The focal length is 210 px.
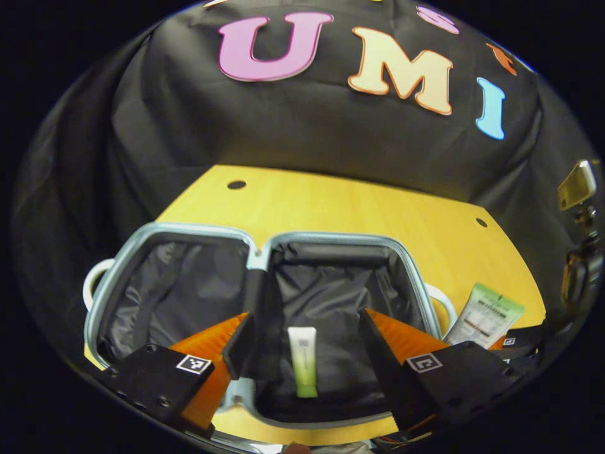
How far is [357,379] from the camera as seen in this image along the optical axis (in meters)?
0.186

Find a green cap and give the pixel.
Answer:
(307,391)

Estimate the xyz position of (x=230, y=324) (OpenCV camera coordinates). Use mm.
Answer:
(-47, 72, 111)

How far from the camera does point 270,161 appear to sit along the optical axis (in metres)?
0.620

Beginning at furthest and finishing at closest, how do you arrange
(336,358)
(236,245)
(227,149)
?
(227,149) > (236,245) > (336,358)

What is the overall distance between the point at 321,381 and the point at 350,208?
45.6 cm

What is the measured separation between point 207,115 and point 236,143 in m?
0.152

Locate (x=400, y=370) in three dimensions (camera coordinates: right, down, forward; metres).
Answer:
(0.043, 0.071, 0.059)

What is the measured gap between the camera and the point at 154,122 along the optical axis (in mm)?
470

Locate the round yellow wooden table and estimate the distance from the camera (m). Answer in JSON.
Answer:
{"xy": [346, 202], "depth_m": 0.550}

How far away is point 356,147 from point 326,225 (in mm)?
298

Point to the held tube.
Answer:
[484,315]

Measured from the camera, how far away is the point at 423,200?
2.008 ft

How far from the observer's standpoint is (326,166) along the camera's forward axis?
612 millimetres

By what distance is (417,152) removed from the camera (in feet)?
1.716

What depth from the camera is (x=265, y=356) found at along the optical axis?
0.188m

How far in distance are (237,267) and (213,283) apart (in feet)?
0.148

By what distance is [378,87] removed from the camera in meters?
0.394

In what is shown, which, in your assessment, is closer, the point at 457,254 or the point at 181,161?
the point at 457,254

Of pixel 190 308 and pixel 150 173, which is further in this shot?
pixel 150 173
